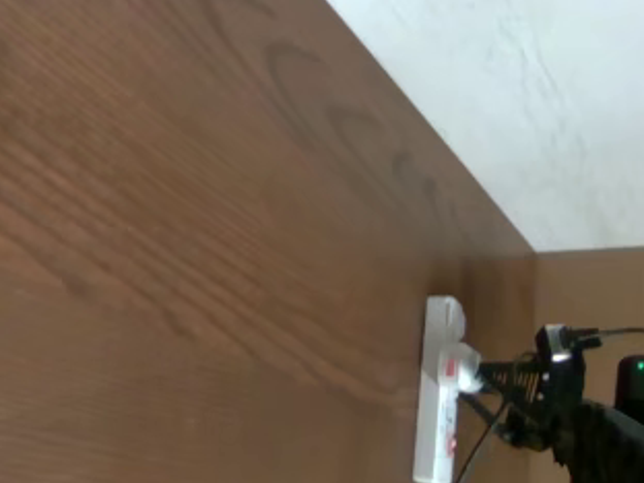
Seen from the camera, point (238,110) lies at a depth of 51.8 cm.
Point (545,197) lies at roughly 101.5 cm from the camera.
The camera is separated from point (265,159) by 54.5 cm.
For point (71,36) versus point (343,75), closer to the camera is point (71,36).
The distance from point (545,197) to point (265,159) is 60.0 cm.
Point (407,124) sits 79.4 cm from the camera.
The distance of point (407,124) from point (238,110) is about 32.3 cm.
The Euclidean distance from point (343,75) to point (71,36) measures 33.4 cm.
